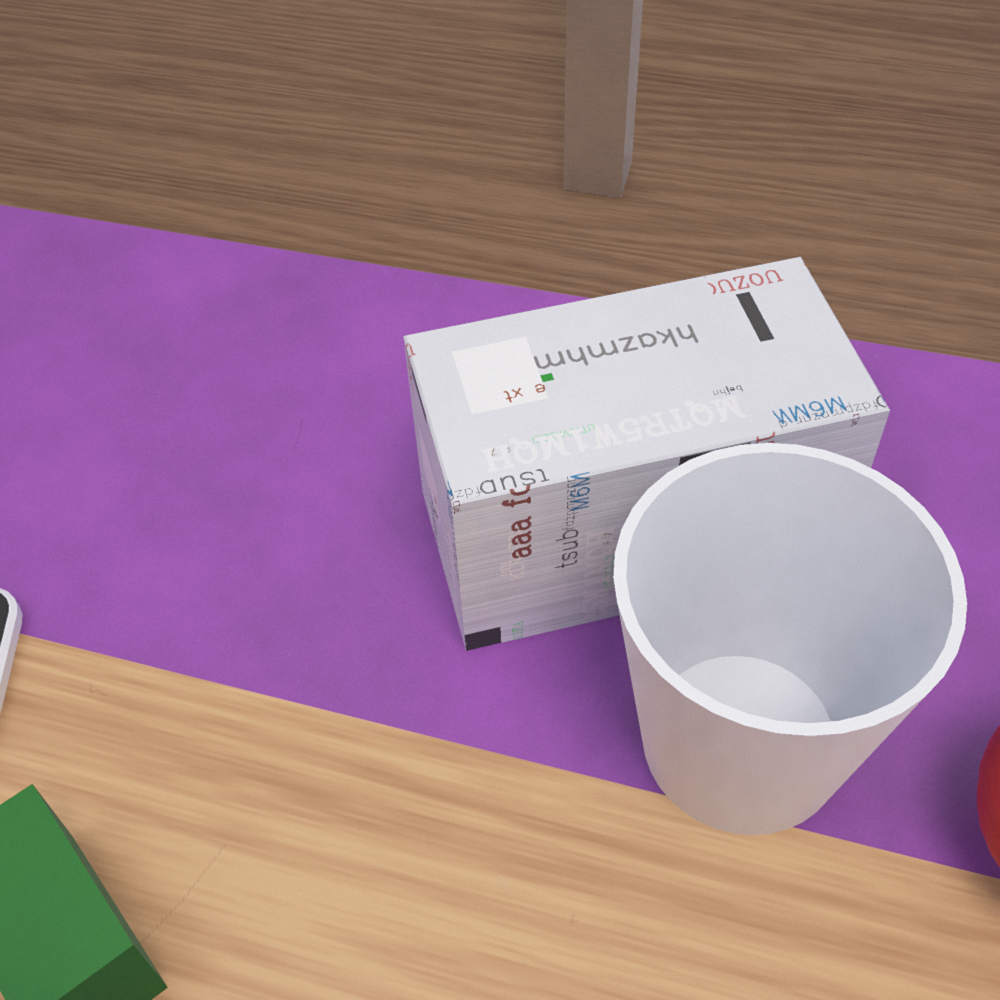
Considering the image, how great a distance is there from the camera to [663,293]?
0.379 meters

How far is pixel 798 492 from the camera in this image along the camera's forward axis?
336 mm

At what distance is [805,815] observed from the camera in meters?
0.350

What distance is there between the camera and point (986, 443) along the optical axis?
1.446 feet

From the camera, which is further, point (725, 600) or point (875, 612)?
point (725, 600)

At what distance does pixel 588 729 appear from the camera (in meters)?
0.379

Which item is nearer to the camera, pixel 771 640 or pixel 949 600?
pixel 949 600

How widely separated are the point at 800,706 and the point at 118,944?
200 millimetres

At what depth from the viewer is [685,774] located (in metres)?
0.333

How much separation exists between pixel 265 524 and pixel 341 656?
5.9cm

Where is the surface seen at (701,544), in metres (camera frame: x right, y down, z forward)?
(0.055, 0.012, 0.347)

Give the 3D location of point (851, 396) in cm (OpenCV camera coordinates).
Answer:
(9.8, -2.9, 35.3)

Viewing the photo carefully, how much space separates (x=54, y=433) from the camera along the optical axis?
0.455 m

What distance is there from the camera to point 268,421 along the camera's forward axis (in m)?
0.455

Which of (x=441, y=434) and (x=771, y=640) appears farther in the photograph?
(x=771, y=640)

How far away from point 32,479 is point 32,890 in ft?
0.558

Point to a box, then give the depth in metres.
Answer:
(610, 424), 0.349 metres

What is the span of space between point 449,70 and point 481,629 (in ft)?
5.320
